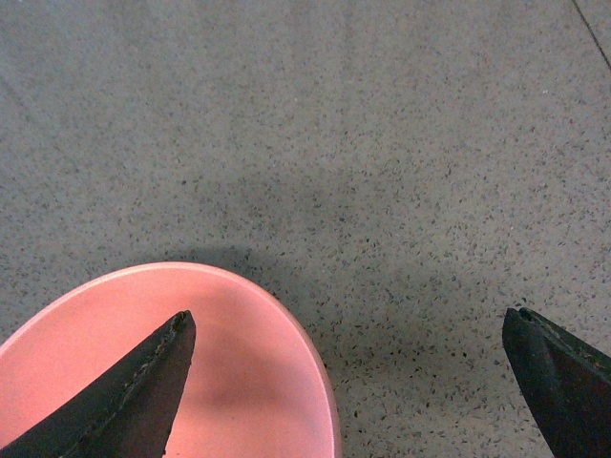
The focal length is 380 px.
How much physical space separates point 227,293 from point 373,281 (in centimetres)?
8.5

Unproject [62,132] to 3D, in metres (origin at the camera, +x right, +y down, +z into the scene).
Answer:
(-0.182, -0.076, 0.281)

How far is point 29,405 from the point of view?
0.474 feet

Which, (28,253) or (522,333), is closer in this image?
(522,333)

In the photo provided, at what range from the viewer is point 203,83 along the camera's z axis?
29.6cm

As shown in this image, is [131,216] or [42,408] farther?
[131,216]

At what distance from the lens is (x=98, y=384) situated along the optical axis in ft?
0.234

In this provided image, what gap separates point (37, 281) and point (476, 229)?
0.832 ft

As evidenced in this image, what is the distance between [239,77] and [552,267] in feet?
0.821

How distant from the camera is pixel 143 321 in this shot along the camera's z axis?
16.7 centimetres

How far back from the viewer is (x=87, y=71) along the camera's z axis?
0.316 meters

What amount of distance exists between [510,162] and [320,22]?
0.657 ft

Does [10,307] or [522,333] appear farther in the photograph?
[10,307]

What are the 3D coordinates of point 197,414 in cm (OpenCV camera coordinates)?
(-5.1, 8.4, 17.5)

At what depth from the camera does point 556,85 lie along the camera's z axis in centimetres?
26.9

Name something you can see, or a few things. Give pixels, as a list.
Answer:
- bowl (230,323)

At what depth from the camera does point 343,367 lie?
182 mm

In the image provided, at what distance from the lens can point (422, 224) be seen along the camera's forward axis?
21.9 cm
